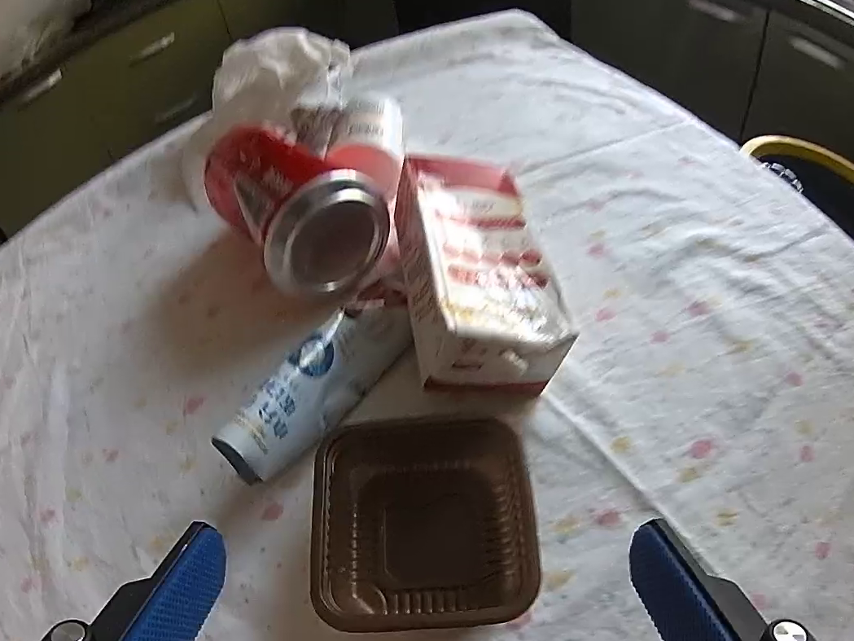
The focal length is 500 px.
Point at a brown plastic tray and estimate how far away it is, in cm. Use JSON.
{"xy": [427, 528], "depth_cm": 17.4}
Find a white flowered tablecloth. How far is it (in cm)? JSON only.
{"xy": [711, 361], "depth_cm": 19.6}
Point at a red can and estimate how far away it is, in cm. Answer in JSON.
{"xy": [296, 206], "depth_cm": 18.8}
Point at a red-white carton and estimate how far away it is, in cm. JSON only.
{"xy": [483, 279], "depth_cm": 18.0}
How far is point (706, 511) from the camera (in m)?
0.163
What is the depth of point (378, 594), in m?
0.162
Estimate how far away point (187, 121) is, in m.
1.211
